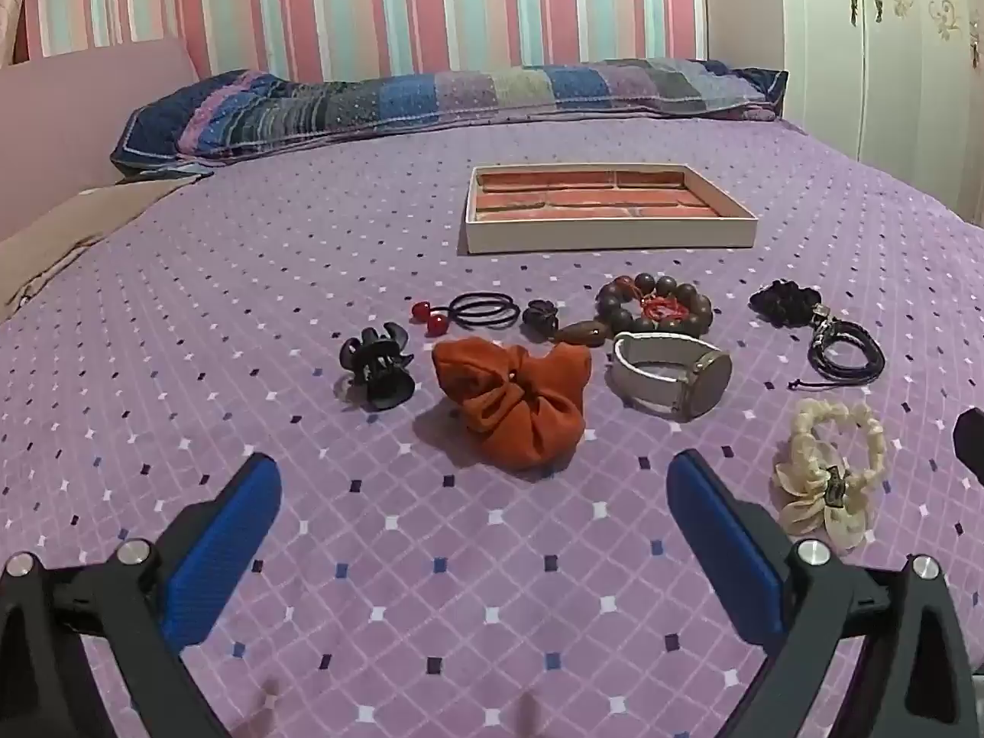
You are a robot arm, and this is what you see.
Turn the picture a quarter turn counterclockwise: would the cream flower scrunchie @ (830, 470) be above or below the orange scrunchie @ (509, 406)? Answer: above
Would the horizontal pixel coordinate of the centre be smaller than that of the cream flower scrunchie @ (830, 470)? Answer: yes
